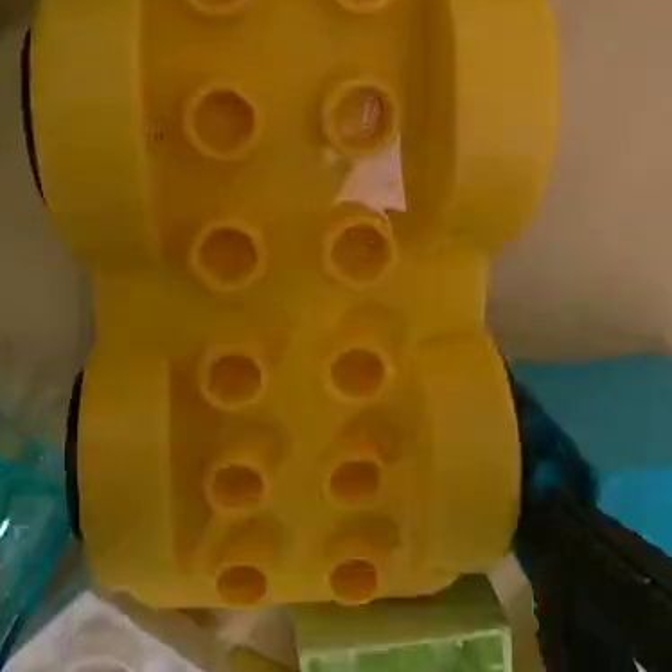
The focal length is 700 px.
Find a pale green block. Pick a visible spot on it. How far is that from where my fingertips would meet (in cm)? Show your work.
Where the fingertips would meet: at (263, 531), depth ≈ 9.5 cm
Pale green block: at (433, 647), depth ≈ 10.5 cm
Forward = object depth - fingertip depth = 10.5 - 9.5 = 1.0 cm
Right of the fingertips ≈ 2.6 cm
Down from the fingertips ≈ 2.1 cm
Total distance = √(forward² + right² + down²) = √(1.0² + 2.6² + 2.1²) = 3.5 cm
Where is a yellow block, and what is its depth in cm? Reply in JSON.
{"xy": [293, 99], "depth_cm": 7.9}
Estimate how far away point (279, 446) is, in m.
0.09
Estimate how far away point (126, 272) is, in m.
0.09
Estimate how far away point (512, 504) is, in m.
0.09
